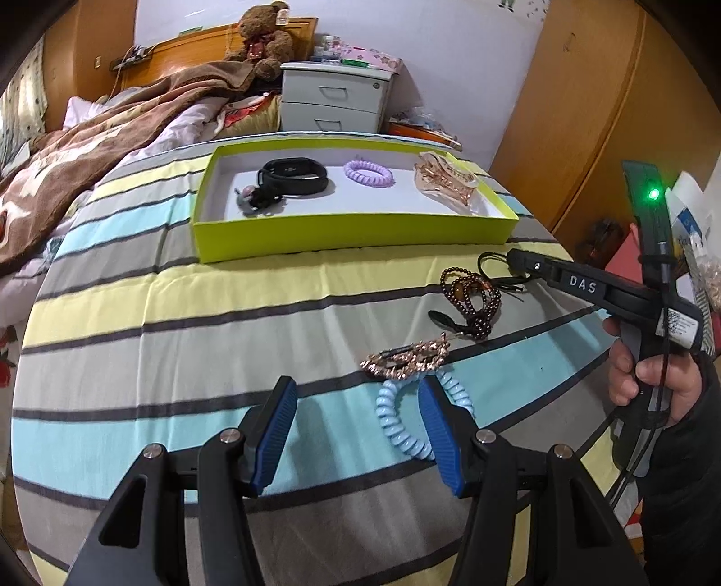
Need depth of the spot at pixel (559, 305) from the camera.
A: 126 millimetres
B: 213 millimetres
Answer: B
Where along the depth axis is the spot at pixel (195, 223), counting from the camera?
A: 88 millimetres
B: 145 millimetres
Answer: B
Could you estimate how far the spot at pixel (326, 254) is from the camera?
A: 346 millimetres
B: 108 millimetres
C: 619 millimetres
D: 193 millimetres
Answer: D
